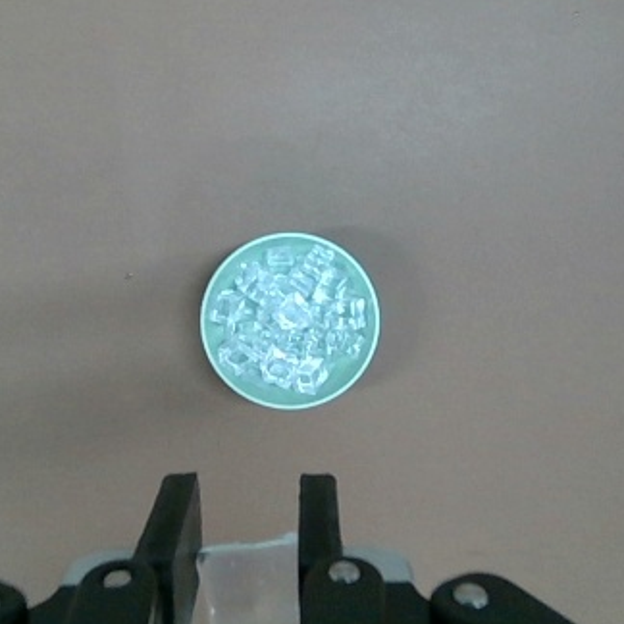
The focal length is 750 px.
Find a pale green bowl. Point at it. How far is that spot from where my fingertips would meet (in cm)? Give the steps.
Where the fingertips would meet: at (247, 515), depth ≈ 16.4 cm
Pale green bowl: at (220, 366), depth ≈ 56.3 cm
Forward = object depth − fingertip depth = 56.3 − 16.4 = 39.9 cm
Right of the fingertips ≈ -4.7 cm
Down from the fingertips ≈ 3.3 cm
Straight-line distance = √(forward² + right² + down²) = √(39.9² + (-4.7)² + 3.3²) = 40.3 cm
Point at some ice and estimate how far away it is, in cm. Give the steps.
Position in the image: (293, 320)
Opposite edges: (221, 366), (349, 282)
Span in the image = √((349 − 221)² + (366 − 282)²) = 153 px
Real span ≈ 11.6 cm
Distance from the camera = focal length × real span / span in the image = 750 × 11.6 / 153 = 56.9 cm
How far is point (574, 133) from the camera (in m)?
0.599
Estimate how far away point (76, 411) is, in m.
0.617
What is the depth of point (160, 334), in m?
0.612
